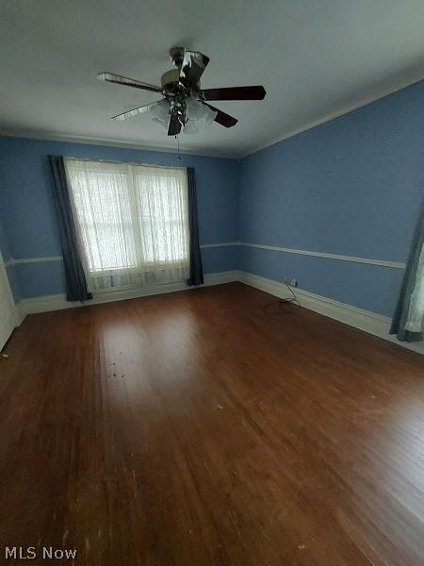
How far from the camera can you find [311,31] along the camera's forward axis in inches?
58.7

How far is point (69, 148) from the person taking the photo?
322 centimetres

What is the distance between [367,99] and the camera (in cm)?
229

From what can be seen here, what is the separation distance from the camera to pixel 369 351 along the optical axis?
7.43ft

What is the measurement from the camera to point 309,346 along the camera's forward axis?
240 centimetres

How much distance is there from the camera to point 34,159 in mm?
3076

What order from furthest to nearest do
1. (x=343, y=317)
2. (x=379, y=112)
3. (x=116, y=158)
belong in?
(x=116, y=158) > (x=343, y=317) > (x=379, y=112)

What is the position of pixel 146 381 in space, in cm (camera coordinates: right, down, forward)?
(-57, 85, 193)

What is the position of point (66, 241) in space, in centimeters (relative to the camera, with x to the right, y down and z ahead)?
(-218, -61, 334)

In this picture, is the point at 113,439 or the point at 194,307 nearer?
the point at 113,439

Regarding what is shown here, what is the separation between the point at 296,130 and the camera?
311 centimetres

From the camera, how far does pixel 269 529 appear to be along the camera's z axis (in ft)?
3.15

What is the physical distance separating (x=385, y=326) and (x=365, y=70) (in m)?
2.43

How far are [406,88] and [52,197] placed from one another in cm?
430

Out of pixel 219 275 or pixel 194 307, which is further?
pixel 219 275

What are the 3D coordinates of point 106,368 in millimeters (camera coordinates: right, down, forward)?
(-1003, 814, 2129)

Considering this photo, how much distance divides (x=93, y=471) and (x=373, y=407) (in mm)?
1842

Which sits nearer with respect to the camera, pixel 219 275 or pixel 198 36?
pixel 198 36

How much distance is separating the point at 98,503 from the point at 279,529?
2.75ft

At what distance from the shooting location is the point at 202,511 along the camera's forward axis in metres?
1.03

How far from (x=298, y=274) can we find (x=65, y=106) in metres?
3.53

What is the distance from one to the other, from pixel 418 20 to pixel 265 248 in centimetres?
286

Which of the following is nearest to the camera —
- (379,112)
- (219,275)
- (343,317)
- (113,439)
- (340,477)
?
(340,477)
